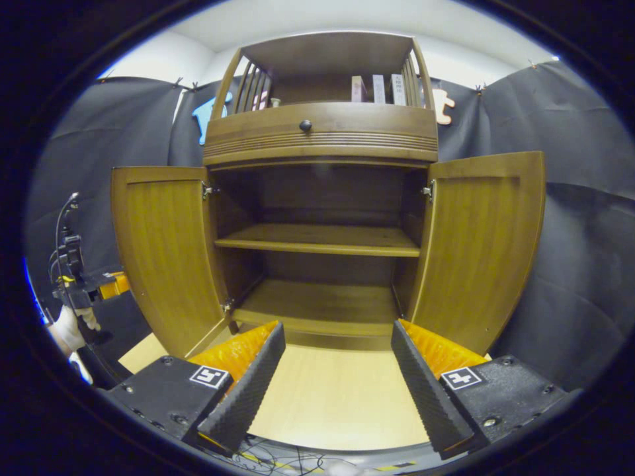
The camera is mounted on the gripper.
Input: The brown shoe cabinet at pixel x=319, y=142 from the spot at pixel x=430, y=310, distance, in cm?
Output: roughly 48.0 cm
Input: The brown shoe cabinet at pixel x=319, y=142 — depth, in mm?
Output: 408 mm from the camera.
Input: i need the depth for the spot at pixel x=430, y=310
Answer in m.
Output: It's 0.388 m away.
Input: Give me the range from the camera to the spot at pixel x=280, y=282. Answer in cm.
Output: Looks like 87.7 cm.
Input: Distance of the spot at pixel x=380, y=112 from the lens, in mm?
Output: 369 mm from the camera.
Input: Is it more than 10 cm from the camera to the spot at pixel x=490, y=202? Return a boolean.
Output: True
